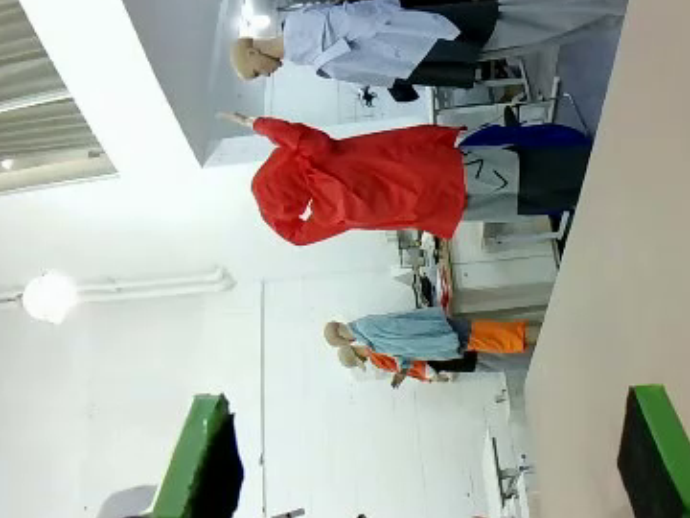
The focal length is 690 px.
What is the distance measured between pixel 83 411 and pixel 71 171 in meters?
2.002

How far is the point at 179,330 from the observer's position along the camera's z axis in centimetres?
594.5

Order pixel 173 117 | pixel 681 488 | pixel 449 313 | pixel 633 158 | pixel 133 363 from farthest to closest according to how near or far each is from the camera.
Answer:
pixel 133 363, pixel 449 313, pixel 173 117, pixel 633 158, pixel 681 488

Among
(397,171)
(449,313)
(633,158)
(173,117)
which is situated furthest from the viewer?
(449,313)

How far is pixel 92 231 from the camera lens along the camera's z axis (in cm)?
532.9

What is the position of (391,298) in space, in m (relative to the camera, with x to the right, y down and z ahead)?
(0.424, 0.360, 6.326)

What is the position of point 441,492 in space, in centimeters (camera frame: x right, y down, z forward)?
(75.8, 192.7, 546.3)

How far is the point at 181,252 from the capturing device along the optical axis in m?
5.699

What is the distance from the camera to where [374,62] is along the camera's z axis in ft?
8.002

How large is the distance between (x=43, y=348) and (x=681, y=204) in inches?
242.81

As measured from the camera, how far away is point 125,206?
510.4 cm

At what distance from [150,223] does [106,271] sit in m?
0.855

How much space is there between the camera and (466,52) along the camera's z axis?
241.6cm

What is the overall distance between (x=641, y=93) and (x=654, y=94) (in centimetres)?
2.8

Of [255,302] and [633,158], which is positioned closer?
[633,158]

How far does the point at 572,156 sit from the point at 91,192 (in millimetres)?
3601

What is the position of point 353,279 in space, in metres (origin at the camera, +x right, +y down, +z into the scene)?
(0.077, 0.188, 6.458)

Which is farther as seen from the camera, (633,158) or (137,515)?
(633,158)

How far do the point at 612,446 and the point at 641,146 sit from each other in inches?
13.49

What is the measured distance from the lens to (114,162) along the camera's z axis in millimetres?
4377

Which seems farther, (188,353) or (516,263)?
(188,353)

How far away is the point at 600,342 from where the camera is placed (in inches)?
27.11

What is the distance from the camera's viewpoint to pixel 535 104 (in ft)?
15.694
